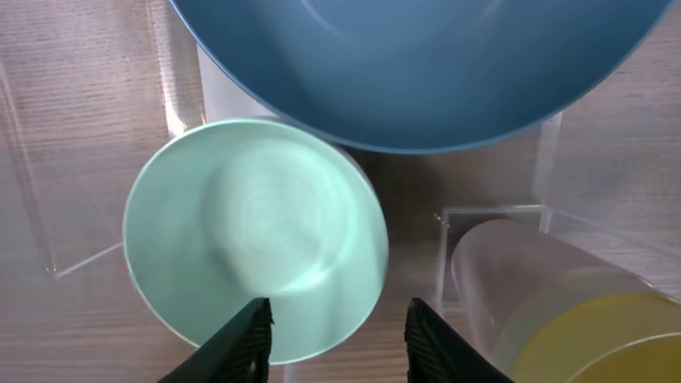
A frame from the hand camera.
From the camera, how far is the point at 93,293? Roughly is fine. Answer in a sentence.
The image puts the point at 93,293 at a depth of 242 millimeters.
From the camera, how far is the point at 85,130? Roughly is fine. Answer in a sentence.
The image puts the point at 85,130 at a depth of 211 millimeters.
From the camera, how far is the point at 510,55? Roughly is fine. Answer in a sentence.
The image puts the point at 510,55 at a depth of 162 millimeters.
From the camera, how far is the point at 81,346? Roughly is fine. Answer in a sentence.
The image puts the point at 81,346 at a depth of 255 millimeters.
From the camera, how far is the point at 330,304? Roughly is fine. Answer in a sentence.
The image puts the point at 330,304 at a depth of 193 millimeters.
